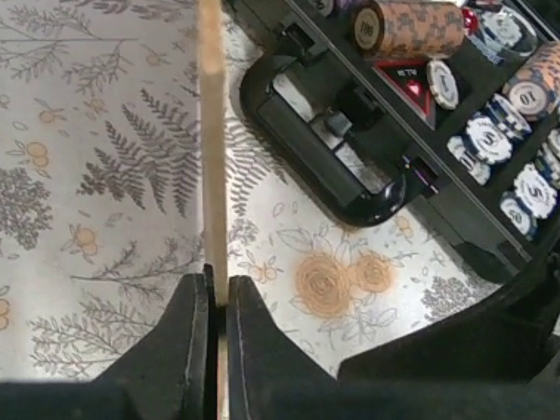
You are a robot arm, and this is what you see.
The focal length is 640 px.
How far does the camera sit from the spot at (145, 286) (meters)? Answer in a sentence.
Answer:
From the lens, the spot at (145, 286) is about 0.356 m away.
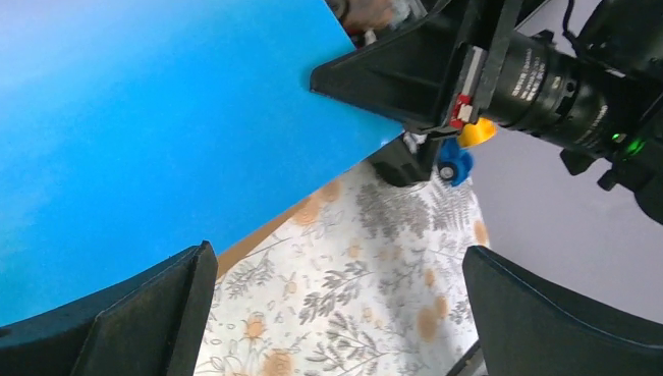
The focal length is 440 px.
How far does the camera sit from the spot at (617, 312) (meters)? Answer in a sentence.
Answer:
From the lens, the spot at (617, 312) is about 0.085 m away.
